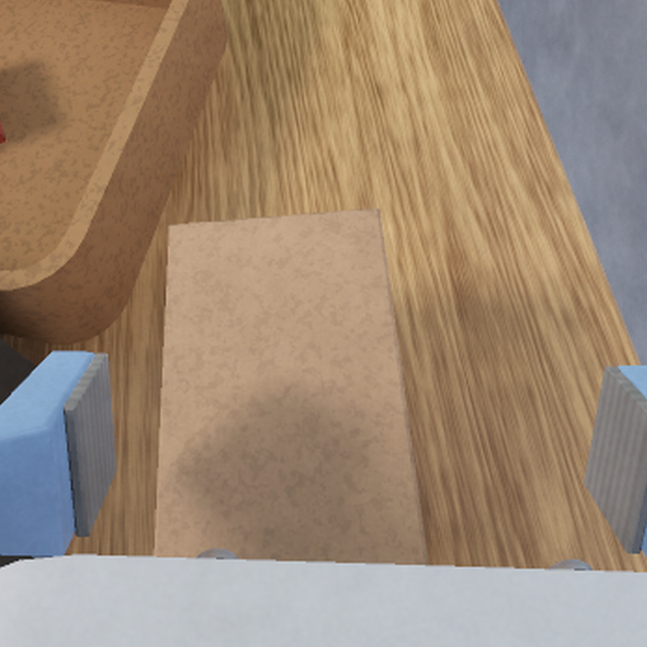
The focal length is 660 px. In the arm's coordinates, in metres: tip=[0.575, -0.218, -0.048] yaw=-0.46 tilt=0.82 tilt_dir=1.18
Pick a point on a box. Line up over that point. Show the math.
Box: at (284, 396)
Where the gripper would land, going straight down: (350, 443)
Error right in the picture ≈ -0.013 m
Error up in the picture ≈ 0.009 m
Picture right, in the arm's axes = (cos(yaw), sin(yaw)) = (cos(-0.46), sin(-0.46)) = (0.896, -0.444)
Picture up, in the arm's axes = (-sin(yaw), cos(yaw)) = (0.444, 0.896)
Move = error right * picture right + error up * picture up = -0.013 * (0.896, -0.444) + 0.009 * (0.444, 0.896) = (-0.008, 0.014) m
New position = tip + move = (0.575, -0.218) + (-0.008, 0.014) = (0.567, -0.204) m
Length of the move = sqrt((-0.008)^2 + 0.014^2) = 0.016 m
Lined up already (within 0.02 m)? 0.016 < 0.02, so yes
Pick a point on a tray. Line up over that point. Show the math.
Tray: at (47, 77)
Where the gripper would land, going straight down: (350, 443)
Error right in the picture ≈ -0.121 m
Error up in the picture ≈ 0.159 m
Picture right, in the arm's axes = (cos(yaw), sin(yaw)) = (cos(-0.46), sin(-0.46)) = (0.896, -0.444)
Picture up, in the arm's axes = (-sin(yaw), cos(yaw)) = (0.444, 0.896)
Move = error right * picture right + error up * picture up = -0.121 * (0.896, -0.444) + 0.159 * (0.444, 0.896) = (-0.038, 0.196) m
New position = tip + move = (0.575, -0.218) + (-0.038, 0.196) = (0.537, -0.022) m
Length of the move = sqrt((-0.038)^2 + 0.196^2) = 0.200 m
Lined up already (within 0.02 m)? 0.200 >= 0.02, so no
